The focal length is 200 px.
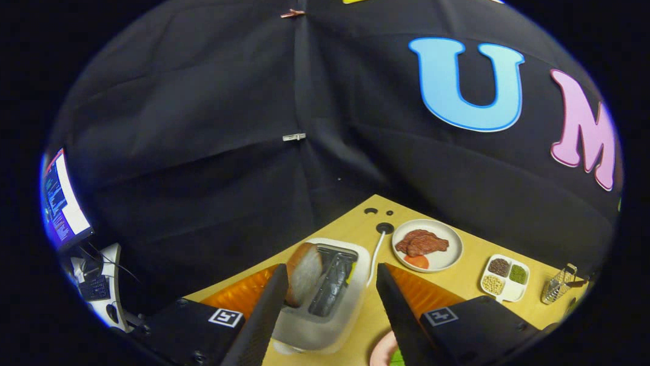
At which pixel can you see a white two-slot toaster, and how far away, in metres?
[321, 319], 0.189 metres

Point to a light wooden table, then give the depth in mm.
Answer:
(361, 219), 623 mm

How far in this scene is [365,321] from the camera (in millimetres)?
300

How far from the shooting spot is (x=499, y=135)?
345 millimetres

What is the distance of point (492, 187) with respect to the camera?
1.349ft

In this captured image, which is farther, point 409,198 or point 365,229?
point 409,198

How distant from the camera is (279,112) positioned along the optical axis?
761 mm

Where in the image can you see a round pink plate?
[380, 362]

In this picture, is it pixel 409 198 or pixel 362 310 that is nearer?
pixel 362 310

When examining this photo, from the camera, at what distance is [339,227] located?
0.599 metres

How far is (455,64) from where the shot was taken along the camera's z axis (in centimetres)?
34.4

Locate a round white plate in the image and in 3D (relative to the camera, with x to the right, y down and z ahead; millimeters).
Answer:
[453, 249], at (345, 205, 427)

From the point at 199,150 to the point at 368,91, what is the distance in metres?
0.632

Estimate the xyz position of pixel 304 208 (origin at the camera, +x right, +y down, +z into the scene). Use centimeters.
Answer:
(-10.3, 14.6, 98.6)

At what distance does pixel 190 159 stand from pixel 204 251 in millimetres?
457

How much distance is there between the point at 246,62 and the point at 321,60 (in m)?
0.304

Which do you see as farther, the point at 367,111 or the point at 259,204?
the point at 259,204

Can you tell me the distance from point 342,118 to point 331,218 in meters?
0.553

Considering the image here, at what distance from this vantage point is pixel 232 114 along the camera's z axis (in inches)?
25.22

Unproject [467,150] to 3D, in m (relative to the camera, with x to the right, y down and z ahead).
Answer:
(0.390, -0.107, 0.439)

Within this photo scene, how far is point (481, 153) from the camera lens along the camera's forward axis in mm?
407
